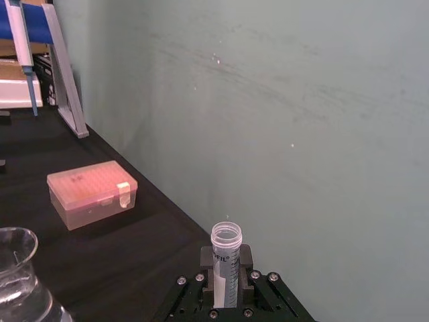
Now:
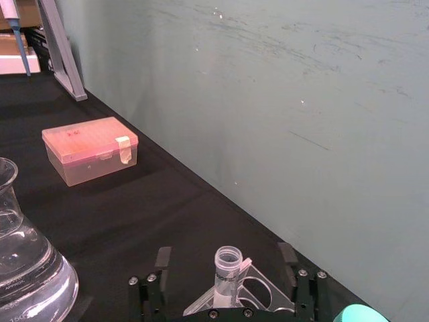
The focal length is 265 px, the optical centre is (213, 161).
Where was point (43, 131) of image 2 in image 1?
[49, 176]
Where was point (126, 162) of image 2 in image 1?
[125, 205]
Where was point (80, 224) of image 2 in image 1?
[79, 270]
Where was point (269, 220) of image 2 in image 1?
[259, 255]
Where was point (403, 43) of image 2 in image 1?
[382, 103]
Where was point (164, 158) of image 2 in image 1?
[161, 201]
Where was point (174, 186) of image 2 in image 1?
[169, 231]
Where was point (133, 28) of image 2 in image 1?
[135, 63]
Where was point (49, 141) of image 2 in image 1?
[54, 186]
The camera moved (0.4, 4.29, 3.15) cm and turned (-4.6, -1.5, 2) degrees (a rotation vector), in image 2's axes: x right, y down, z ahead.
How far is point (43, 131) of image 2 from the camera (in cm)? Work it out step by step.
In image 1: (49, 176)
Lens distortion: small
Without the rotation = (49, 176) rotated by (4.6, 1.5, -2) degrees = (59, 160)
Disparity in y = 160 − 131 = 29 px
Pixels from centre = 160 − 161 = -1 px
Depth = (focal length × move down − pixels from centre × move ahead) / disparity = (265 × 4.29 − (-1) × 3.15) / 29 = (1136.85 − (-3.15)) / 29 = 1140 / 29 = 39.3 cm
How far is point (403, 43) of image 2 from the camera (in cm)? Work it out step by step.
In image 1: (382, 103)
Lens distortion: small
Without the rotation = (382, 103) rotated by (4.6, 1.5, -2) degrees = (393, 73)
Disparity in y = 73 − 43 = 30 px
Pixels from centre = 73 − 161 = -88 px
Depth = (focal length × move down − pixels from centre × move ahead) / disparity = (265 × 4.29 − (-88) × 3.15) / 30 = (1136.85 − (-277.2)) / 30 = 1414.05 / 30 = 47.1 cm
